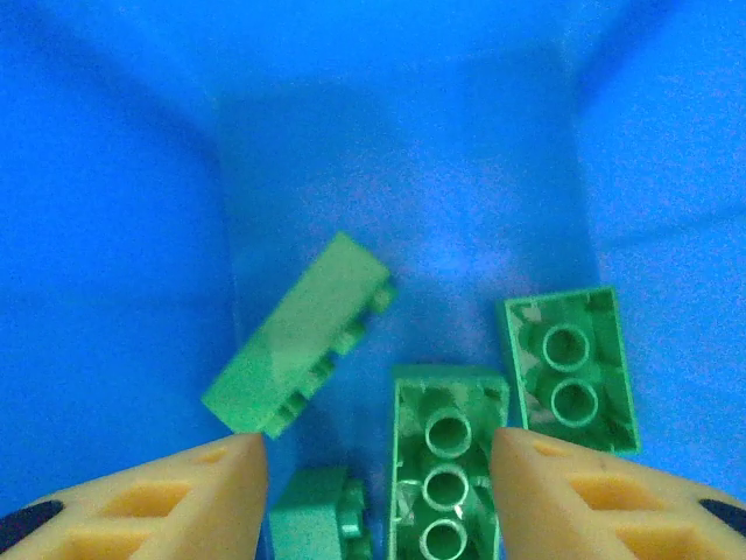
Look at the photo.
Which side edge, left or right, would the blue bin @ (537,146) leave the frame through if it took the shortest horizontal path out?
(A) left
(B) right
Answer: (B)
Viewed upside down, would the green lego @ (260,393) look higher in the photo than the green brick @ (317,516)?
(A) no
(B) yes
Answer: (A)
